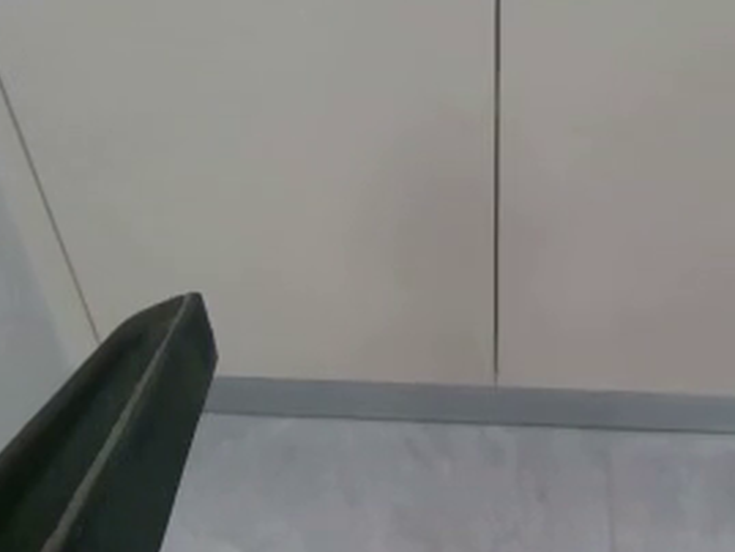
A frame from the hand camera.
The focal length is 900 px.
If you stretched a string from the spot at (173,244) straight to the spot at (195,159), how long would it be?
Straight line: 3.9 in.

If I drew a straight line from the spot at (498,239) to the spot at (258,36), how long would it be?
Approximately 10.3 in.

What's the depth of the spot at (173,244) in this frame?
Its depth is about 33.5 in.

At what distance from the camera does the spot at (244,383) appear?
Roughly 41.1 in from the viewpoint.

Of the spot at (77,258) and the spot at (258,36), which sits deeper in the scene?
It's the spot at (77,258).

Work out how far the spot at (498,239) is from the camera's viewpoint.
Roughly 31.3 in.

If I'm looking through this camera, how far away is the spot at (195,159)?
Around 31.0 in.

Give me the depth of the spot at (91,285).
I'd estimate 35.4 in.

